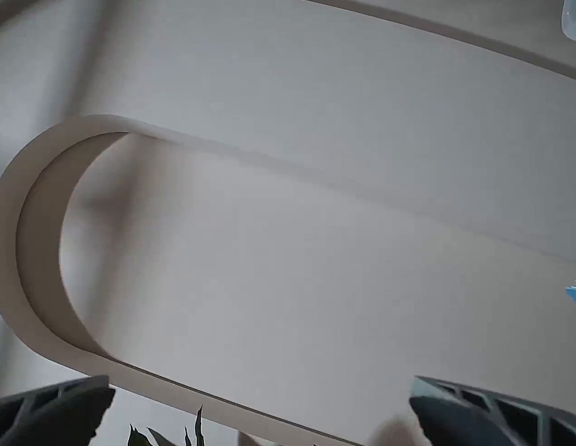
The surface at 339,156 vs the surface at 88,147, which is nearer the lens?
The surface at 339,156
the depth at the wall @ 259,391?
About 5 ft
i need the depth for the surface at 334,173
About 4 ft
The surface at 45,175 is how far from the camera?
About 5 ft
Is the camera more than 10 ft away from the surface at 226,181? Reply YES or NO.
NO
Please tell me the depth of the surface at 542,273 as seen from the camera.
About 5 ft
Depth reading at the surface at 426,306?
About 5 ft
